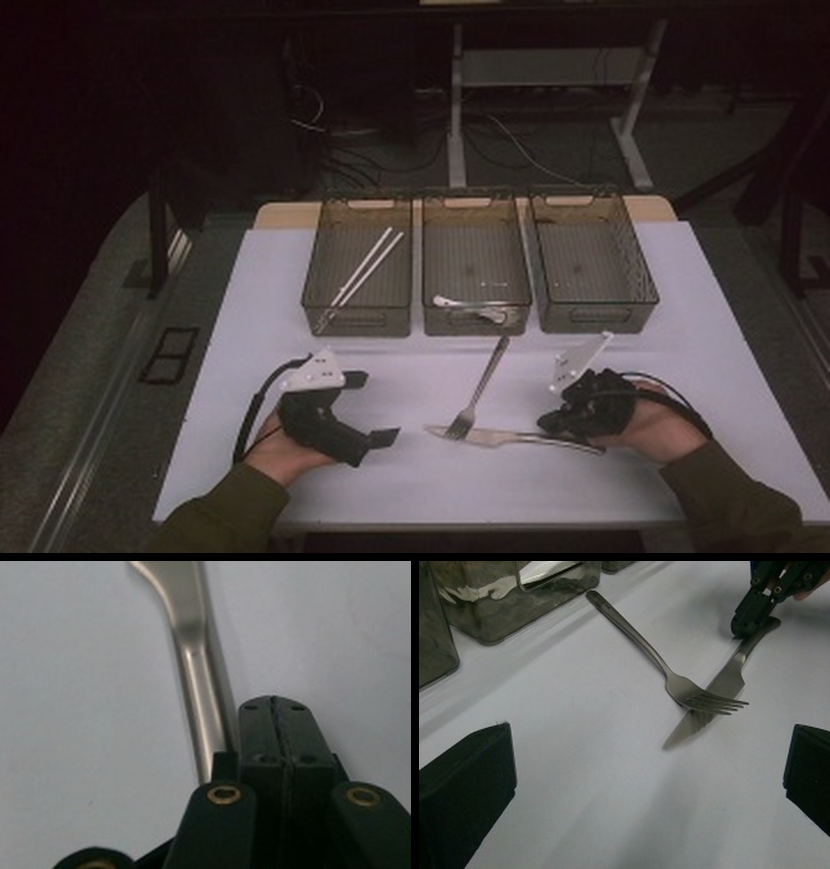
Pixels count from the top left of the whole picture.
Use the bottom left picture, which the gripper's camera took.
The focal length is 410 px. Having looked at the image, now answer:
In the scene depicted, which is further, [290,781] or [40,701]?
[40,701]

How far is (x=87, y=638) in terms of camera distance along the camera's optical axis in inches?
5.01

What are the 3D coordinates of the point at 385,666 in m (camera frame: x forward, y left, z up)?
(0.113, -0.052, 0.014)

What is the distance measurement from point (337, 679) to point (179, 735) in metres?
0.05

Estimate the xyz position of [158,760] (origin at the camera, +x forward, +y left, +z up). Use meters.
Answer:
(0.117, 0.013, -0.013)

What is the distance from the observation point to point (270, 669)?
0.12m

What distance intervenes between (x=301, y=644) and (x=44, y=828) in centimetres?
9.0

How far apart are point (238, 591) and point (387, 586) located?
4.5cm

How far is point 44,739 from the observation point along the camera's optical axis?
123 millimetres

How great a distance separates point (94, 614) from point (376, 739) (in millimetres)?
92

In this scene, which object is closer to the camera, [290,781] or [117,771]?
[290,781]

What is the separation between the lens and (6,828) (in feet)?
0.39

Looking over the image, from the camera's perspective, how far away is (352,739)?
0.362 feet

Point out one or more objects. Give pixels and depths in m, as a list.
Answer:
- knife handle [204, 699]: 0.105 m

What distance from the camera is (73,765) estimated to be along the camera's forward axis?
4.72 inches

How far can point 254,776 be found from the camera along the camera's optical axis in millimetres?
70

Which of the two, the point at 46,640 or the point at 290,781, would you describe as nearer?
the point at 290,781

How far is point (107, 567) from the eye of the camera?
0.13 meters
